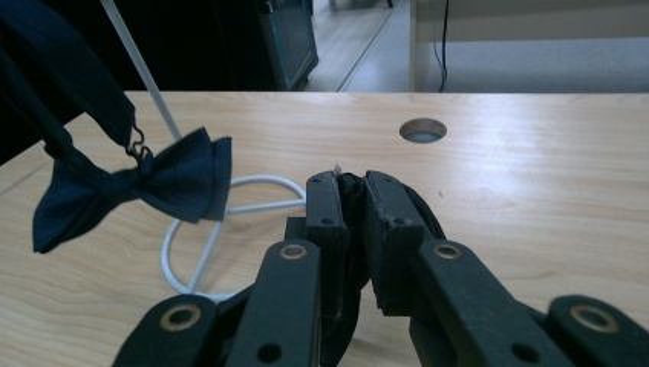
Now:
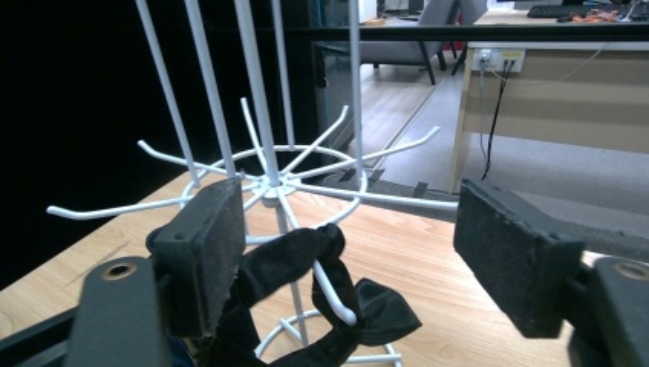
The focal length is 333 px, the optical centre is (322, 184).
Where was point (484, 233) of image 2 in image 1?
on the gripper
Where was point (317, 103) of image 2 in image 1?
[263, 31]
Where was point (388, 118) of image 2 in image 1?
[346, 47]
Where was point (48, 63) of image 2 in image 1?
out of view
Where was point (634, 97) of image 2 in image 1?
out of view
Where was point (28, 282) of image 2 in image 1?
out of view
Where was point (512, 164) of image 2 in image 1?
[471, 75]
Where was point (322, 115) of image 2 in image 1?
[271, 45]
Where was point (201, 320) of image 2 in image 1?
on the gripper
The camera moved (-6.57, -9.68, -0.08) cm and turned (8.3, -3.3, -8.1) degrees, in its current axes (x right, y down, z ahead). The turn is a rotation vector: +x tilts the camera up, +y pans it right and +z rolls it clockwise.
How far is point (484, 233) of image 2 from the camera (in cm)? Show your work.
In image 1: it moves with the camera, so can't triangulate
Depth by eye ≈ 8.7 cm
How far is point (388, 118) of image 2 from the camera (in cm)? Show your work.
In image 1: (346, 47)
Lens distortion: small
Corrected for the turn = (346, 47) rotated by (-8.3, 3.3, 8.1) degrees = (379, 105)
Shift in y = 105 - 118 = -13 px
Pixels from centre = 105 - 184 = -79 px
Depth = (focal length × move down - pixels from centre × move ahead) / shift = (333 × (-9.68) - (-79) × (-0.08)) / (-13) = (-3223.44 - 6.32) / (-13) = -3229.76 / (-13) = 248.4 cm
